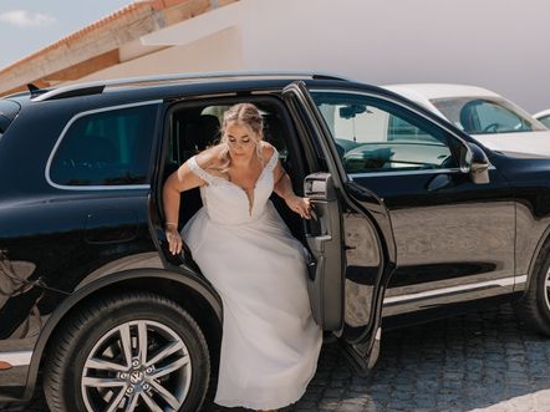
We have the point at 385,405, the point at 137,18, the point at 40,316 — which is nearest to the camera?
the point at 40,316

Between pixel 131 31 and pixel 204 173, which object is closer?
pixel 204 173

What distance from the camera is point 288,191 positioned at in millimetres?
4195

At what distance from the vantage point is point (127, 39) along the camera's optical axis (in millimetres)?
11607

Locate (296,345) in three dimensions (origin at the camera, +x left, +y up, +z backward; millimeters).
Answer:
(-109, -696, -4106)

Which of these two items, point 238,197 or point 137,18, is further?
point 137,18

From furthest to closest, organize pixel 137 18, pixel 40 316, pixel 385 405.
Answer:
pixel 137 18 > pixel 385 405 > pixel 40 316

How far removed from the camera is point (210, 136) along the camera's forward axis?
4629mm

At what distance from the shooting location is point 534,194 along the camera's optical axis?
4902mm

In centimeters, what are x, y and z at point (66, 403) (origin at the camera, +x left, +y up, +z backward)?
(93, -88, -363)

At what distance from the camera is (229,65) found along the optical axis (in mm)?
13463

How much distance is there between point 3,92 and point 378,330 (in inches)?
612

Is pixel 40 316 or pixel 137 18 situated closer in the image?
pixel 40 316

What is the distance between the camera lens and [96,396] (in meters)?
3.76

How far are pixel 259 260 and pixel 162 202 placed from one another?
56 centimetres

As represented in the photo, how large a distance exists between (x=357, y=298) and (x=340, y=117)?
48.9 inches

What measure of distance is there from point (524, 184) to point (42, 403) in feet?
9.98

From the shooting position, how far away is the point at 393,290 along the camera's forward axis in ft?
14.7

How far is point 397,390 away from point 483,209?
1.13m

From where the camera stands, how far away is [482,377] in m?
4.68

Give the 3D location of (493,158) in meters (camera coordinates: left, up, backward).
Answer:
(-1.28, 0.28, -4.85)

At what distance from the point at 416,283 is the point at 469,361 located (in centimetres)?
76

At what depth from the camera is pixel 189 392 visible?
390cm
